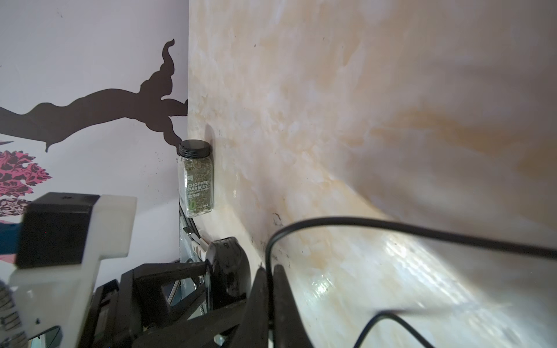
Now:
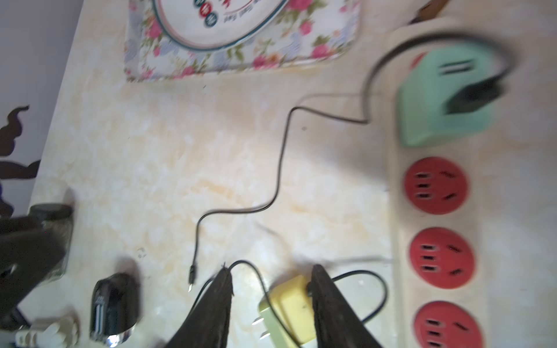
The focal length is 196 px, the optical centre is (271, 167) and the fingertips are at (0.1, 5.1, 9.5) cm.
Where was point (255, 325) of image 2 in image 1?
out of view
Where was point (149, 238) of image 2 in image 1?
[287, 204]
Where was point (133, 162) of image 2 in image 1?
[262, 87]
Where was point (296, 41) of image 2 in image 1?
out of view
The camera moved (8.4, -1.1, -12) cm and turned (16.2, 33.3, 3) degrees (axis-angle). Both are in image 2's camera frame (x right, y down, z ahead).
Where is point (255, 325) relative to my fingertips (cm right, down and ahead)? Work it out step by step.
Same point in image 1: out of view, so can't triangulate
Estimated depth ≈ 20.2 cm
Right of the camera ≈ -1.6 cm
Down from the camera ≈ 15.2 cm
From the fingertips = (right, down, depth) - fingertips = (-1.6, 15.2, 20.2) - (0.1, 5.1, 9.5) = (-1.7, 10.1, 10.7) cm
Would closing now pinch that exact spot? no
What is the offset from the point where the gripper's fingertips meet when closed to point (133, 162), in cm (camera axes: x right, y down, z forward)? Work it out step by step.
Same point in image 1: (262, 87)
Lens distortion: small, but non-square pixels can throw off triangulation
Estimated depth ≈ 27.3 cm
Right of the camera = (x - centre x) × depth / focal length = (133 - 271) × 27.3 / 196 = -19.2 cm
Down from the camera = (y - centre y) × depth / focal length = (162 - 167) × 27.3 / 196 = -0.7 cm
From the fingertips = (right, down, depth) - fingertips = (-19.2, -0.7, 27.3) - (0.1, 5.1, 9.5) = (-19.3, -5.8, 17.8) cm
Would closing now pinch that exact spot? no
